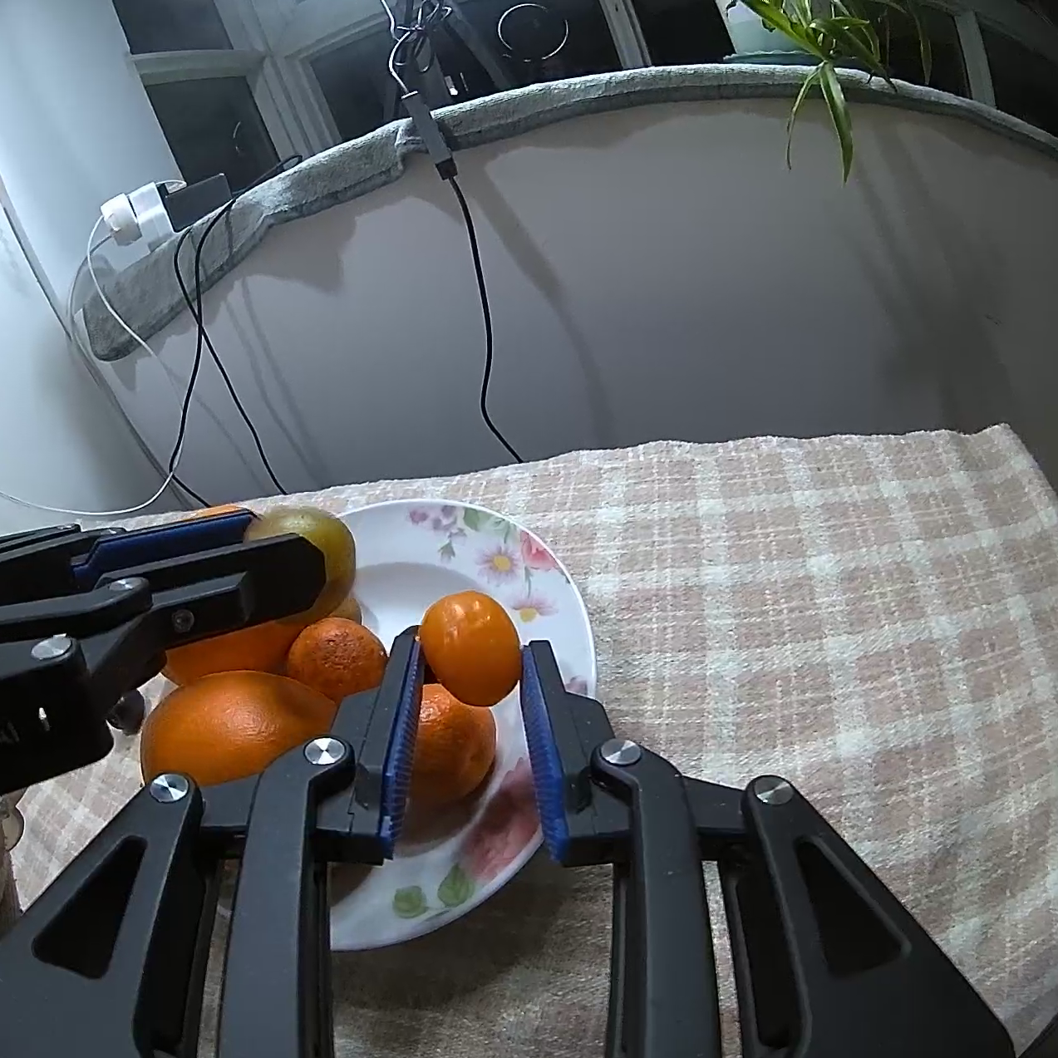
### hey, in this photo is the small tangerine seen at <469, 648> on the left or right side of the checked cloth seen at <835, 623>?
left

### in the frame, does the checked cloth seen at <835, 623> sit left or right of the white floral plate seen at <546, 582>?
right

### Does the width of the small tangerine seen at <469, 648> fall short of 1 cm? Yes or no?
no

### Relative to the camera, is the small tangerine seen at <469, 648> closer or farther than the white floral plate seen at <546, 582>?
closer

